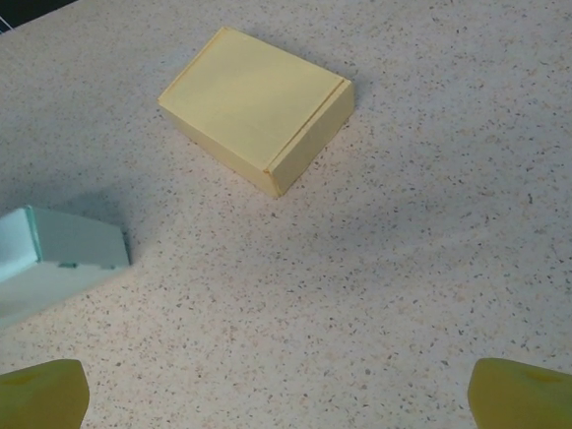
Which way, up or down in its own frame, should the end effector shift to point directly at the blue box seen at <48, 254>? down
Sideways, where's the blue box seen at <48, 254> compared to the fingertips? left 15.3 cm
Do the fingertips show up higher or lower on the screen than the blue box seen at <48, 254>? lower
